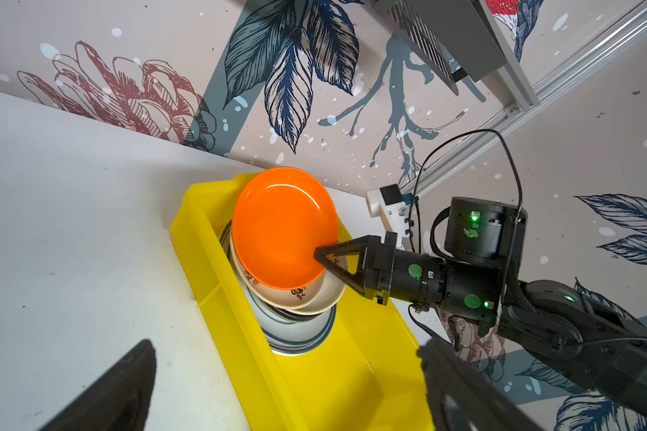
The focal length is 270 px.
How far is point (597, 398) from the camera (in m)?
0.493
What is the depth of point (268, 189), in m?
0.388
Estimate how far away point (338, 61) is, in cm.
46.5
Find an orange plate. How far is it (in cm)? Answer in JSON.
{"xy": [285, 218], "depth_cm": 39.5}
